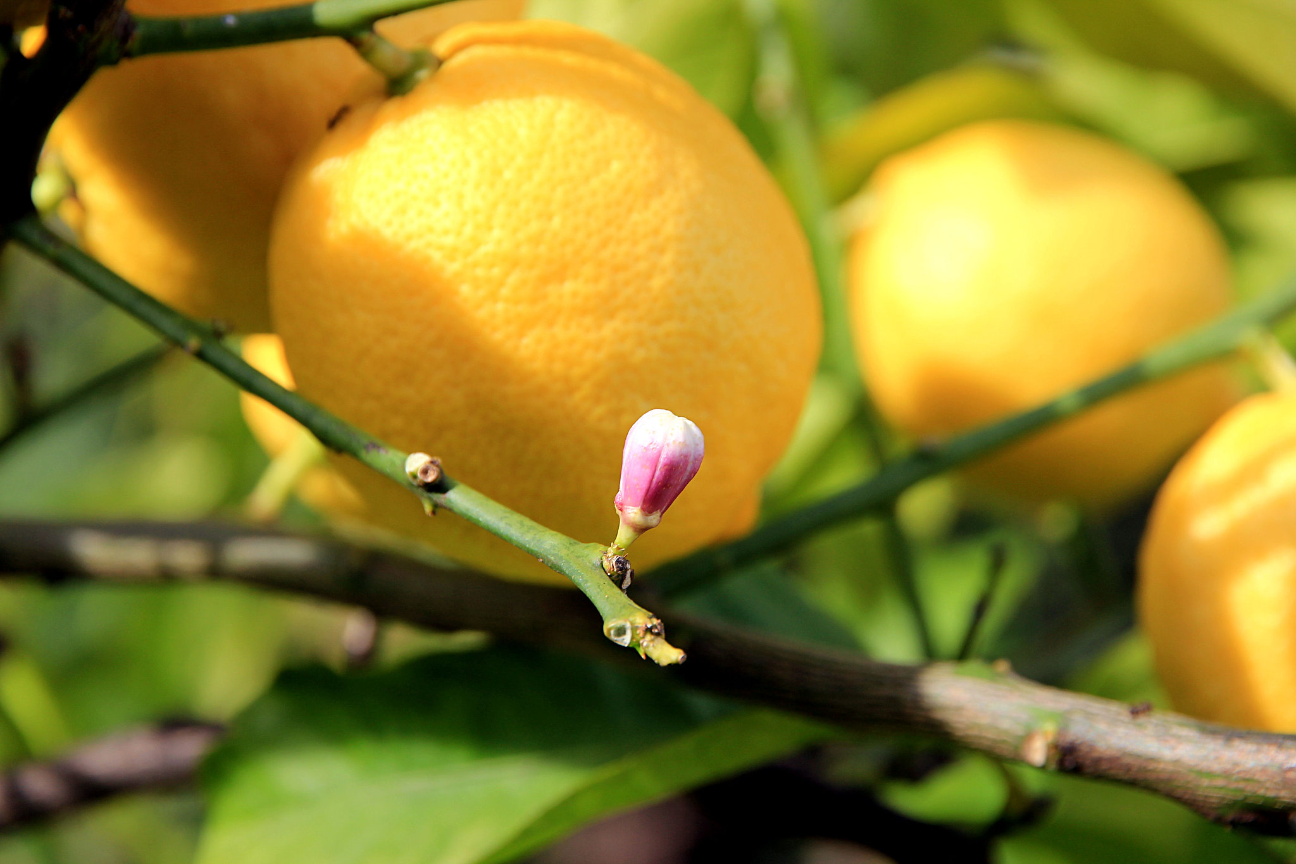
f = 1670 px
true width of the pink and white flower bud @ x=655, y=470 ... 0.8 centimeters
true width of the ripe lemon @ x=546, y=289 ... 6.9 centimeters
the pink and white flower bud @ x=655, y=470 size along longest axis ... 1.5 centimeters
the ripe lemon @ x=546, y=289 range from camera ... 21.6 centimeters
